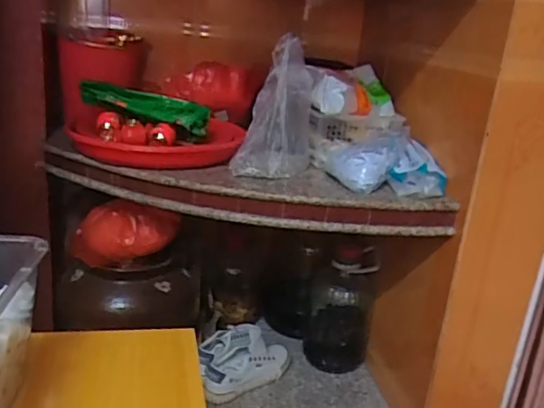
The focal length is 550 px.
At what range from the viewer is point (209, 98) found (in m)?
1.279

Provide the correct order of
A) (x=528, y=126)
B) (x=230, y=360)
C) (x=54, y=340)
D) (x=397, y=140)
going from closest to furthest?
(x=54, y=340) → (x=528, y=126) → (x=397, y=140) → (x=230, y=360)

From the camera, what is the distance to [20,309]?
523mm

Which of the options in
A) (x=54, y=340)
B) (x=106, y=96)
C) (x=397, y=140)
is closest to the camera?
(x=54, y=340)

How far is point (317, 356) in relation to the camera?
1.374 m

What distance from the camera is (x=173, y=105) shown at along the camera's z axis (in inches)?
42.96

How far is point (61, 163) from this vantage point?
1121mm

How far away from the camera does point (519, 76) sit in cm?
85.3

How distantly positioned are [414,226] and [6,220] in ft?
2.869

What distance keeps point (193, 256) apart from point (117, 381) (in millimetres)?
718

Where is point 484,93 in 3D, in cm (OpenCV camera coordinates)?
(42.5, -22.1, 109.5)

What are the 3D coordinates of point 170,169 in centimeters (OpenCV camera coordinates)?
(-18.7, -6.4, 100.7)

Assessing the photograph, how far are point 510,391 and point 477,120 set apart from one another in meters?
0.550

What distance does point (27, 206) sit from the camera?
3.939ft

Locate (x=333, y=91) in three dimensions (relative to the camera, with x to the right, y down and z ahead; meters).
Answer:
(0.115, -0.211, 1.024)

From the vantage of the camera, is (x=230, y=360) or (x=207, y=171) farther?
(x=230, y=360)

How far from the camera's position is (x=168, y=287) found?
1209mm

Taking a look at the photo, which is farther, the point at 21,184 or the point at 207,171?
the point at 21,184

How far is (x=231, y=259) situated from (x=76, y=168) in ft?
1.582

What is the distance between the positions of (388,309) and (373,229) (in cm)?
35.9

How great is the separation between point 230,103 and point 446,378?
76.5cm

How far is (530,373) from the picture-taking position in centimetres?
109.3
